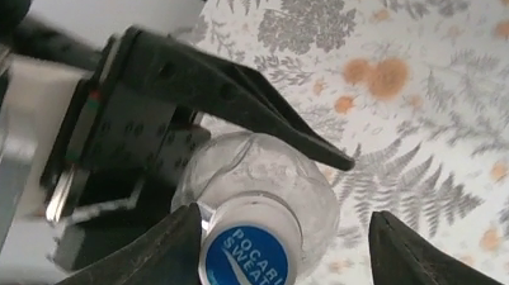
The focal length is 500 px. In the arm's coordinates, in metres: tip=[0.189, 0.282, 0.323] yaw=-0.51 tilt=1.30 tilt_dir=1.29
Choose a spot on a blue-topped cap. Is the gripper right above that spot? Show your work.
Blue-topped cap: pixel (251, 265)
Spot straight below the gripper: (284, 217)
Offset right in the image: about -0.006 m
Offset up in the image: about -0.015 m
Image right, in the arm's axes = (cos(yaw), sin(yaw)) = (cos(-0.51), sin(-0.51)) = (0.873, -0.488)
Image up, in the arm's axes = (-sin(yaw), cos(yaw)) = (0.488, 0.873)
Move = offset right * image right + offset up * image up = -0.006 * (0.873, -0.488) + (-0.015) * (0.488, 0.873) = (-0.013, -0.010) m
Goal = tip + move = (0.189, 0.282) + (-0.013, -0.010) = (0.176, 0.272) m
Distance to move = sqrt((-0.013)^2 + (-0.010)^2) = 0.016 m
Lined up (within 0.02 m)? 0.016 < 0.02, so yes
